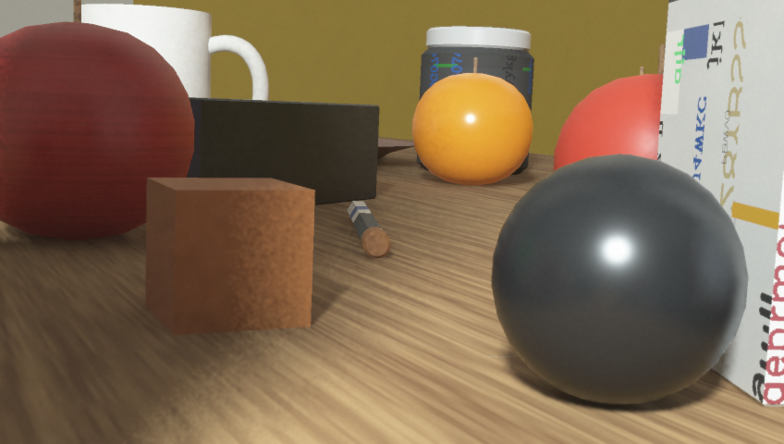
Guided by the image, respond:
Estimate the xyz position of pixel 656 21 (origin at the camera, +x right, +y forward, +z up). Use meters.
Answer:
(1.061, 3.895, 0.802)

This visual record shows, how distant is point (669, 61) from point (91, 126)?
170mm

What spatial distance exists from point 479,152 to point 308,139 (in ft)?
0.538

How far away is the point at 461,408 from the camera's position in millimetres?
162

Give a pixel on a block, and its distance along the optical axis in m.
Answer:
(228, 253), 0.206 m

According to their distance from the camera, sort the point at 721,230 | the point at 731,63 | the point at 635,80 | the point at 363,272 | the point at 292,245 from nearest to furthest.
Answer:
the point at 721,230 < the point at 731,63 < the point at 292,245 < the point at 363,272 < the point at 635,80

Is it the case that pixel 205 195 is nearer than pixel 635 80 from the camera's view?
Yes

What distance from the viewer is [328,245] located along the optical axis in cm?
33.9

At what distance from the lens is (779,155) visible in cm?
16.6

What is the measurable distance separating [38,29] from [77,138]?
0.043 meters

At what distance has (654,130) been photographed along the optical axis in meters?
0.305

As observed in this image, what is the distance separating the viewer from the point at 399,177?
0.674m

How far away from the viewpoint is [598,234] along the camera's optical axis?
0.489ft

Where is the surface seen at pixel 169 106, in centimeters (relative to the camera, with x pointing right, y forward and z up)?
(-7.2, 31.3, 3.7)

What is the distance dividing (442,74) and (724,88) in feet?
1.783

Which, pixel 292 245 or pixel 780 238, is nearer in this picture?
pixel 780 238

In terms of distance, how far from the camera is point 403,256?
0.321 metres

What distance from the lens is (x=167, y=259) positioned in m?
0.207
